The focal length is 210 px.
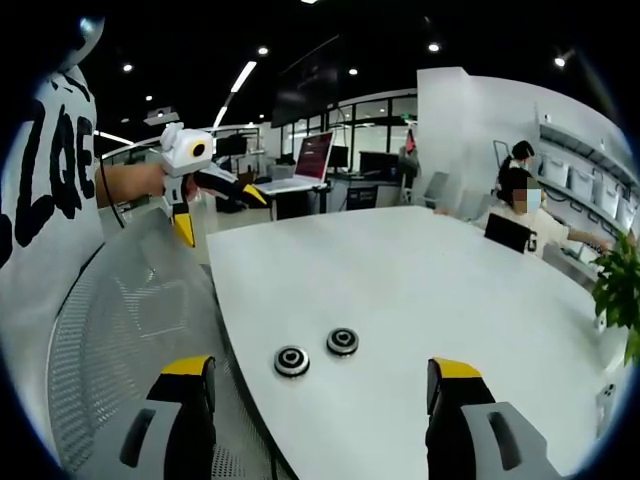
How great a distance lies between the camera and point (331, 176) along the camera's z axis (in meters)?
2.250

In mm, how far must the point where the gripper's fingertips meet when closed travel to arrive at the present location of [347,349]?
143

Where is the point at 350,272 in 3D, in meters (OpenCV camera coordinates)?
(0.062, 0.040, 0.458)

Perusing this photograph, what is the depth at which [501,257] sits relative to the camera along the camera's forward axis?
58.3cm

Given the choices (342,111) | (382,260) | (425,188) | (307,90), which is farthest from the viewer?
(342,111)

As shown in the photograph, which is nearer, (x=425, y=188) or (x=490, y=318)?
(x=490, y=318)

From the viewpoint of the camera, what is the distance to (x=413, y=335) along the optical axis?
0.961 ft

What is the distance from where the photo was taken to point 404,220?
0.858 meters

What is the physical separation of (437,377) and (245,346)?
255mm

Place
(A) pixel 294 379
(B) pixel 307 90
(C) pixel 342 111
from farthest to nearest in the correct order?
(C) pixel 342 111 → (B) pixel 307 90 → (A) pixel 294 379

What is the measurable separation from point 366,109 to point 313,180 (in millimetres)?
3277

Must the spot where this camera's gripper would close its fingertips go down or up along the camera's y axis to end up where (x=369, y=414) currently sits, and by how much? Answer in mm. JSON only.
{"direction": "down", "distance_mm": 117}

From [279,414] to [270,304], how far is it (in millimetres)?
196

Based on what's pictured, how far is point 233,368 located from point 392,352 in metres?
0.221

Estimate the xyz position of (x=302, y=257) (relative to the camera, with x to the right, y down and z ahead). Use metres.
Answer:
(-0.048, 0.008, 0.510)

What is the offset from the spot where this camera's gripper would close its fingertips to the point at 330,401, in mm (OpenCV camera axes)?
(5, 106, 73)

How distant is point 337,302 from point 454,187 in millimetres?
2256

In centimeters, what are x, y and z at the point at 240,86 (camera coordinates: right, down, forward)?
(-122.5, -251.8, 224.8)

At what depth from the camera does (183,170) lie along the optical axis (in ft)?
0.805

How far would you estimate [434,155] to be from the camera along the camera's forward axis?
6.434 ft

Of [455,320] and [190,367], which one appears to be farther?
[455,320]

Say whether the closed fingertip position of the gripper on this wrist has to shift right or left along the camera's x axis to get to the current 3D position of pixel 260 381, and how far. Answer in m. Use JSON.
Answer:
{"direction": "left", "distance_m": 0.079}

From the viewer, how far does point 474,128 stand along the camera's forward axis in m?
1.501

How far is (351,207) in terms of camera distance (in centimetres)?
220.1

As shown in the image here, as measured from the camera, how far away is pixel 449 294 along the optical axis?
0.389m

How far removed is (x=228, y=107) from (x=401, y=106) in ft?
10.462

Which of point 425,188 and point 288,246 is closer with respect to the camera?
point 288,246
